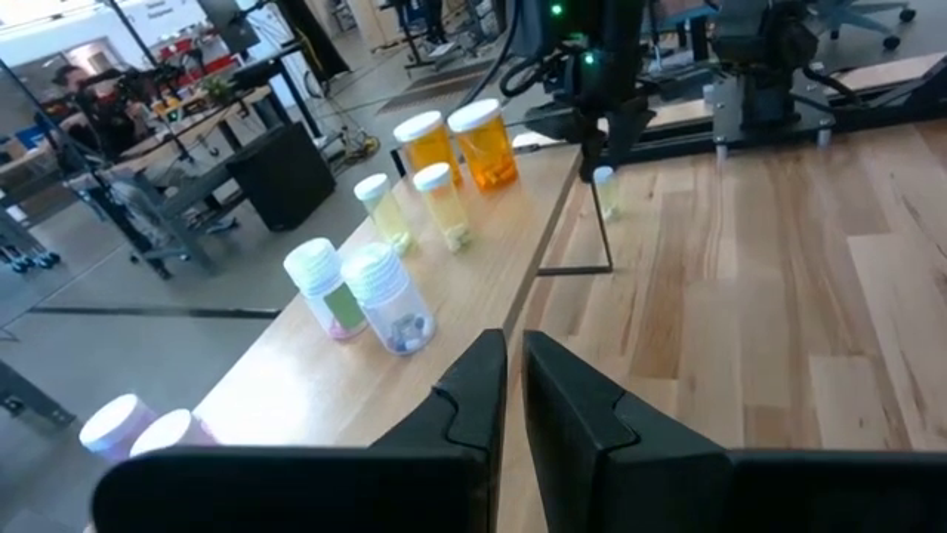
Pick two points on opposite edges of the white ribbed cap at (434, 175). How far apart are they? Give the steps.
True size ≈ 2.6 cm
Endpoints: (413, 183), (450, 171)
Size in the image = √((450 − 413)² + (183 − 171)²) = 39 px
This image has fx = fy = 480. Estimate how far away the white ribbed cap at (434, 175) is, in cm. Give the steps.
Distance = focal length × true size ÷ size in the image = 480 × 2.6 ÷ 39 = 32.0 cm
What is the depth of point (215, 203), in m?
3.363
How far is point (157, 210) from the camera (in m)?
2.786
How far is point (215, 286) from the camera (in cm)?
282.7
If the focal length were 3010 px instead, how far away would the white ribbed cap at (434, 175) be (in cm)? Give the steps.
Distance = focal length × true size ÷ size in the image = 3010 × 2.6 ÷ 39 = 200.7 cm
